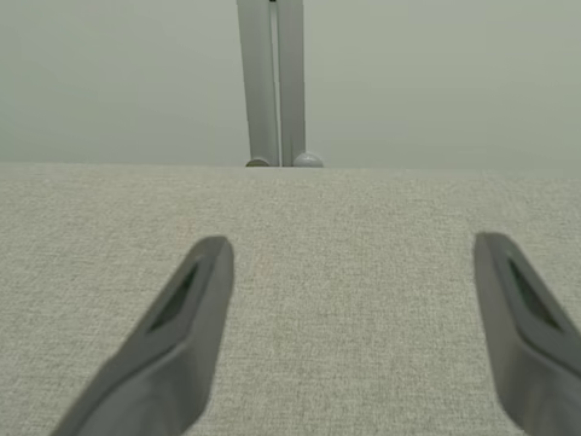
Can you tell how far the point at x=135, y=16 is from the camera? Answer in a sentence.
The distance between the lens and the point at x=135, y=16 is 71.5 cm.
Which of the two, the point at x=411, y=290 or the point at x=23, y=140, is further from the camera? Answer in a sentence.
Between the point at x=411, y=290 and the point at x=23, y=140, the object deeper in the scene is the point at x=23, y=140.
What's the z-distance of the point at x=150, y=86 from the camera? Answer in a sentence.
Measured from the camera, the point at x=150, y=86 is 75.6 cm away.
